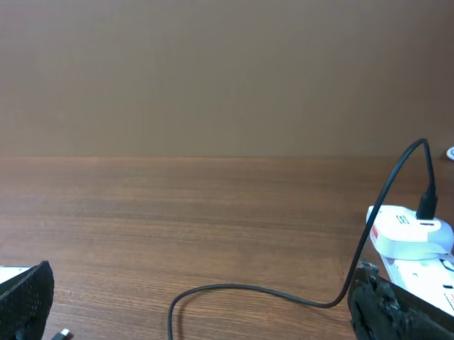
the white adapter seen at <408, 237> sideways correction:
202mm right.
the white adapter seen at <408, 237> depth along approach from the fingertips:
175mm.
